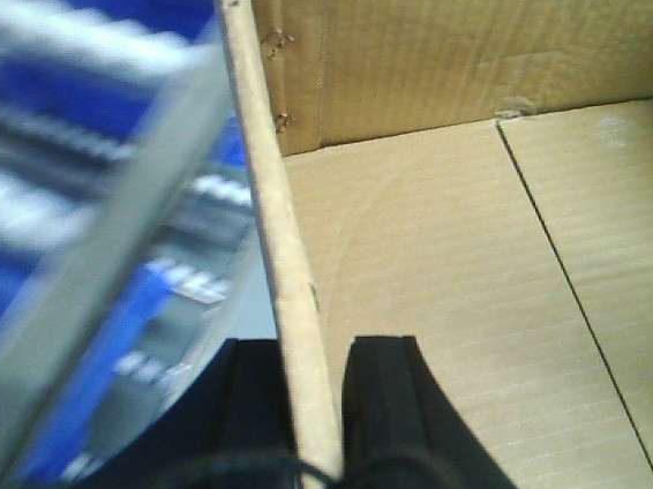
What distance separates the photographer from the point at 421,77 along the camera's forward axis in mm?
292

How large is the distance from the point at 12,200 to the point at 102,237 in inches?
3.07

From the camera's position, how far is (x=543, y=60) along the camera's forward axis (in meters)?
0.303

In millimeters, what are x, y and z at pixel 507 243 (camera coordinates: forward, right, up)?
(308, 96, 0)

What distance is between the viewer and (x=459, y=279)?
0.975 ft

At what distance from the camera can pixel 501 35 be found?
0.276 metres

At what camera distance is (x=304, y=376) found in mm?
86

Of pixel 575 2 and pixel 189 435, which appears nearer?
pixel 189 435

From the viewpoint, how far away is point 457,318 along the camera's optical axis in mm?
288

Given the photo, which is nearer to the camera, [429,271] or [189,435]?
[189,435]

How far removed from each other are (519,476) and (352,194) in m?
0.159

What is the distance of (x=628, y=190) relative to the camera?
32.9 centimetres

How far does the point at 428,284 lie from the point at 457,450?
22.4 cm

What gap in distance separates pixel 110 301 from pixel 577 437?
0.254 m

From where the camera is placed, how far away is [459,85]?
305 millimetres

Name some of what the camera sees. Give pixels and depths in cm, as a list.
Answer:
- carton floor [462,284]: 29.6 cm

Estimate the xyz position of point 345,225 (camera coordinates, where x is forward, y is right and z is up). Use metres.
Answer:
(0.310, 0.010, 0.010)
